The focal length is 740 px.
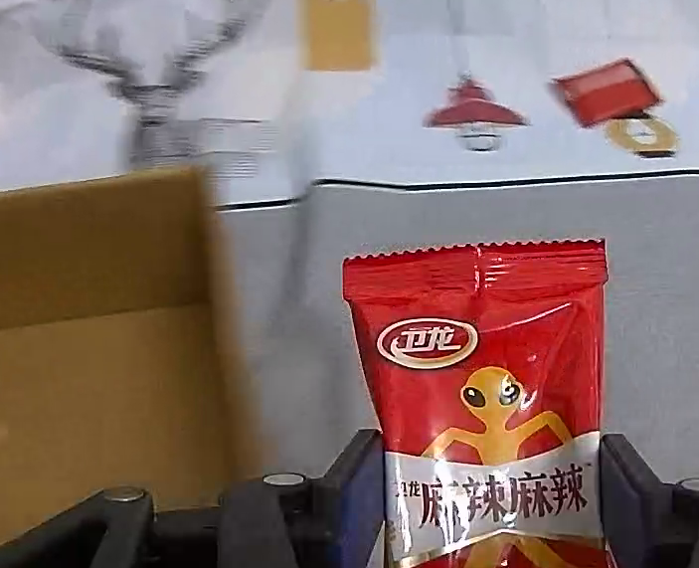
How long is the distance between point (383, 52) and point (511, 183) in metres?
0.159

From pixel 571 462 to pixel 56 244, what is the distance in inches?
11.76

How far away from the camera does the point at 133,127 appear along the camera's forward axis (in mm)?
549

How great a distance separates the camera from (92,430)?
0.366 meters

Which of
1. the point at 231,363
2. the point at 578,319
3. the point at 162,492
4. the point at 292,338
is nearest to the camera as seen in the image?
the point at 578,319

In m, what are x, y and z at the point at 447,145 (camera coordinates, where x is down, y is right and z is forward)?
(-0.101, 0.071, 0.533)

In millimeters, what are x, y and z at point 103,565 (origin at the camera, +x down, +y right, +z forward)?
(33, -30, 81)

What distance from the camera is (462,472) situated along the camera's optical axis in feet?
0.472

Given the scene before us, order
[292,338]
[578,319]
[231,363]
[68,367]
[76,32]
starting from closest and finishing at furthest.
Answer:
[578,319]
[231,363]
[68,367]
[292,338]
[76,32]

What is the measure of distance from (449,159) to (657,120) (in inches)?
7.15

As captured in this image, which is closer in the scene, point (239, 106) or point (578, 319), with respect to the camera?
point (578, 319)

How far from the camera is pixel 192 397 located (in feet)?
1.244

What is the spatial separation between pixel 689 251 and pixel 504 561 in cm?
40.5

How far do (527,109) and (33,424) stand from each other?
42.0cm

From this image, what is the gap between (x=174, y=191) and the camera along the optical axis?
0.347m

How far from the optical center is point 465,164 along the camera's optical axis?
524 mm

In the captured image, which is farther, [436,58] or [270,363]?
[436,58]

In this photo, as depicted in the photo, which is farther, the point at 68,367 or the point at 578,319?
the point at 68,367

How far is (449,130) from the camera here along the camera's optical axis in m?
0.542

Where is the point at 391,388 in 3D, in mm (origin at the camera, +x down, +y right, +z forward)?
(22, 8, 153)

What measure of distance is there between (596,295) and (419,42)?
467mm

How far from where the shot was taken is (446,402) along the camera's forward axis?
0.492 ft

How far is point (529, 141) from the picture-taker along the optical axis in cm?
53.8
